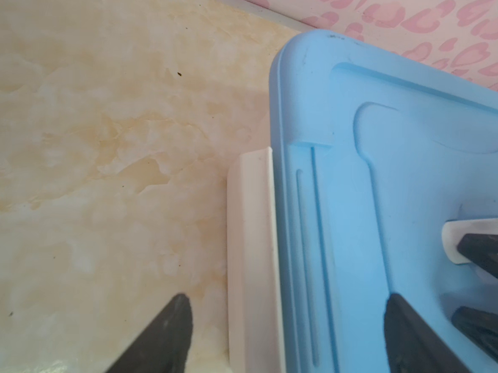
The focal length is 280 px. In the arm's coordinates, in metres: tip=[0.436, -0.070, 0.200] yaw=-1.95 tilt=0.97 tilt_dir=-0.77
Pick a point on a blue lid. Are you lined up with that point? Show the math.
Blue lid: at (404, 150)
Where the gripper would land if lowered straight down: (237, 303)
Gap right in the picture ≈ 0.094 m
Gap up in the picture ≈ 0.076 m
Picture right, in the arm's axes = (cos(yaw), sin(yaw)) = (cos(-1.95), sin(-1.95)) = (-0.370, -0.929)
Picture up, in the arm's axes = (-sin(yaw), cos(yaw)) = (0.929, -0.370)
Move = gap right × picture right + gap up × picture up = 0.094 × (-0.370, -0.929) + 0.076 × (0.929, -0.370) = (0.036, -0.115) m
Goal = tip + move = (0.436, -0.070) + (0.036, -0.115) = (0.472, -0.185) m
Distance to move = √(0.036² + (-0.115)²) = 0.121 m
Lined up (within 0.02 m)? 0.121 ≥ 0.02, so no
